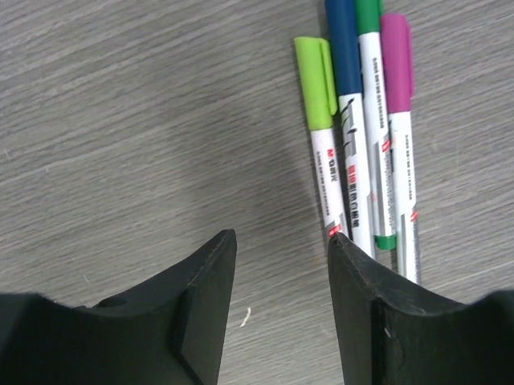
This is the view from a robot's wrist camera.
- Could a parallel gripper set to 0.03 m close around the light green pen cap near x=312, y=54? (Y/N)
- Y
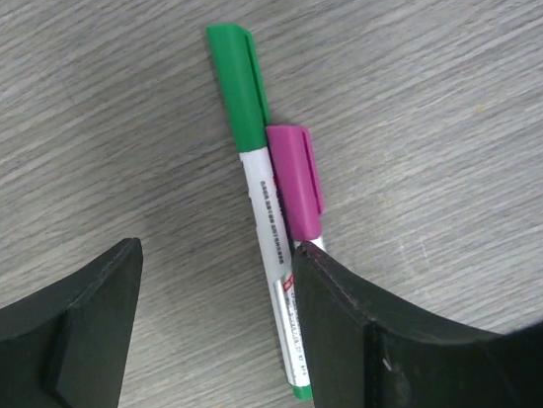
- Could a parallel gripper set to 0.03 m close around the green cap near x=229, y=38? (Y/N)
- Y
